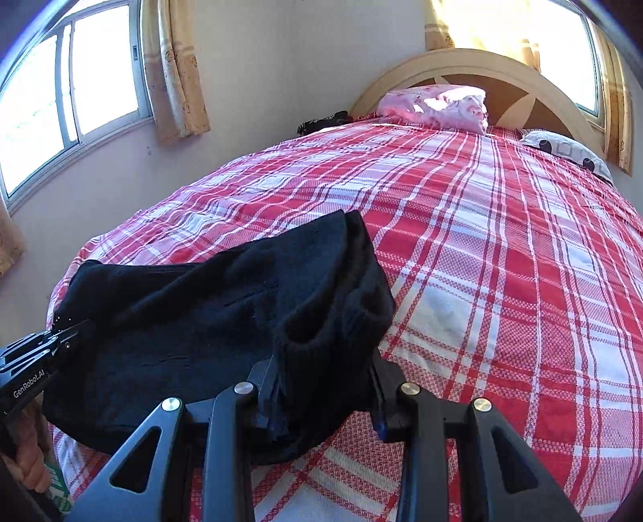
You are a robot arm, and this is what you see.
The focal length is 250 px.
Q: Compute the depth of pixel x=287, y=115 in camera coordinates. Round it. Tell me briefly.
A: Looks like 160 cm.
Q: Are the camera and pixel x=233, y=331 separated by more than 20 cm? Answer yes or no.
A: no
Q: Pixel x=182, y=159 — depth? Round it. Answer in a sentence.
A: The depth is 113 cm.
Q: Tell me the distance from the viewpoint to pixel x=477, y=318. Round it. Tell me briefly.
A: 15 cm from the camera.
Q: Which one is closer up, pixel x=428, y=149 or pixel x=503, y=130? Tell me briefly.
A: pixel x=428, y=149
